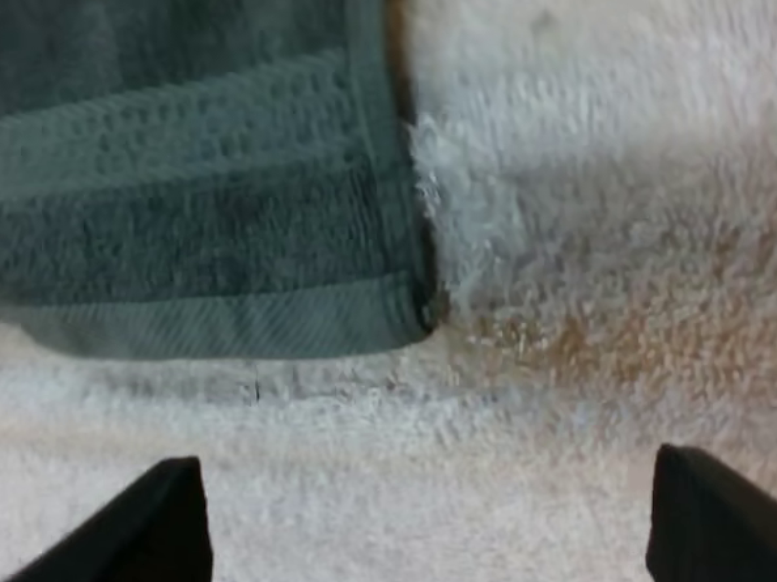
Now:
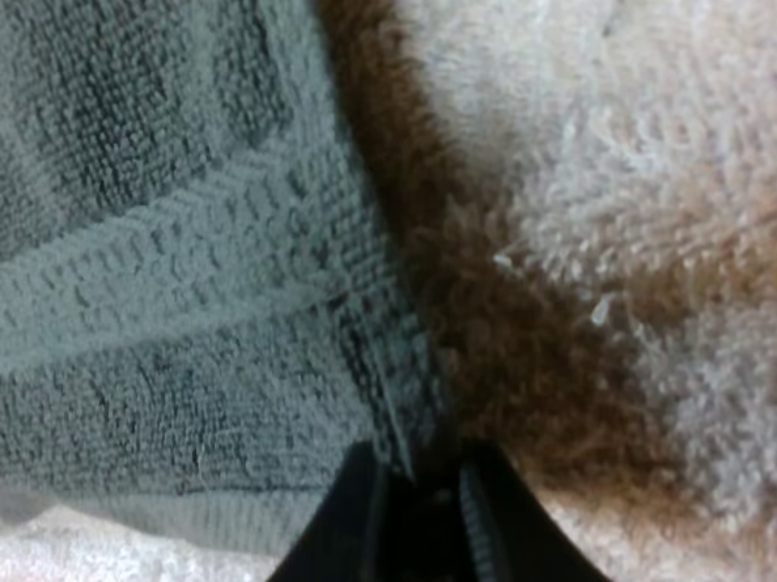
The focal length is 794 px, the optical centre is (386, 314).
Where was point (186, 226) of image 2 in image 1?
[231, 97]
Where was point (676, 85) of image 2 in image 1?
[563, 68]
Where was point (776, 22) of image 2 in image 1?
[618, 44]
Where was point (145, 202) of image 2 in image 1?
[202, 78]
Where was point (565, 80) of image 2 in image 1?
[505, 55]
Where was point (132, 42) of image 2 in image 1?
out of view
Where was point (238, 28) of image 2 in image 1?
out of view
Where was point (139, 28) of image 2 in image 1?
out of view
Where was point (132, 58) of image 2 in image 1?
out of view
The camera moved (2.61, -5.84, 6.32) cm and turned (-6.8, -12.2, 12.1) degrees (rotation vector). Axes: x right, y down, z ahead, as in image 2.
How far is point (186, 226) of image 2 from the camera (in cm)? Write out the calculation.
Match in image 1: (231, 97)
Lens distortion: small
Without the rotation = (231, 97) rotated by (6.8, 12.2, -12.1) degrees = (346, 20)
Parallax in y = 20 - 226 = -206 px
Pixels from centre = 20 - 314 = -294 px
Depth = (focal length × move down - pixels from centre × move ahead) / parallax = (794 × (-5.84) - (-294) × 6.32) / (-206) = (-4636.96 - (-1858.08)) / (-206) = -2778.88 / (-206) = 13.5 cm
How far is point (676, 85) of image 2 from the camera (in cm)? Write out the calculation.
Match in image 1: (563, 68)
Lens distortion: small
Without the rotation = (563, 68) rotated by (6.8, 12.2, -12.1) degrees = (690, -116)
Parallax in y = -116 - 85 = -201 px
Pixels from centre = -116 - 314 = -430 px
Depth = (focal length × move down - pixels from centre × move ahead) / parallax = (794 × (-5.84) - (-430) × 6.32) / (-201) = (-4636.96 - (-2717.6)) / (-201) = -1919.36 / (-201) = 9.5 cm
